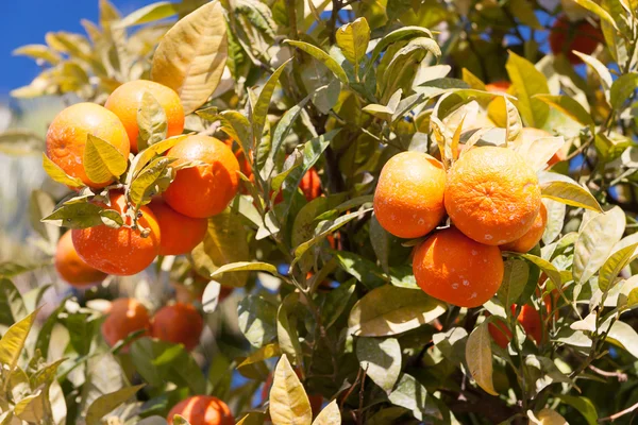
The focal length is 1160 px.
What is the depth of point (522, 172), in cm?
79.4
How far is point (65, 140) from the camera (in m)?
0.864
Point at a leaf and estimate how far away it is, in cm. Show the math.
Location: (391, 311)
Opposite edges: (348, 319), (442, 305)
Span in pixels = sqrt((442 - 348)**2 + (319 - 305)**2) = 95 px
Actual span ~ 7.6 cm
Distance from the camera = focal length * actual span / span in pixels = 1160 * 7.6 / 95 = 92.8 cm
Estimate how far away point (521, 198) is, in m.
0.785
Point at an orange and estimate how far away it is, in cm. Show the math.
Location: (492, 194)
Opposite edges: (470, 149), (513, 240)
Span in pixels = sqrt((513 - 470)**2 + (240 - 149)**2) = 101 px
Actual span ~ 6.8 cm
Distance from the camera = focal length * actual span / span in pixels = 1160 * 6.8 / 101 = 78.1 cm
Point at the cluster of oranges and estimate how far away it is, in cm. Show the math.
Location: (472, 213)
Opposite edges: (374, 193), (540, 238)
Span in pixels = sqrt((540 - 374)**2 + (238 - 193)**2) = 172 px
Actual span ~ 11.9 cm
Distance from the camera = focal length * actual span / span in pixels = 1160 * 11.9 / 172 = 80.3 cm
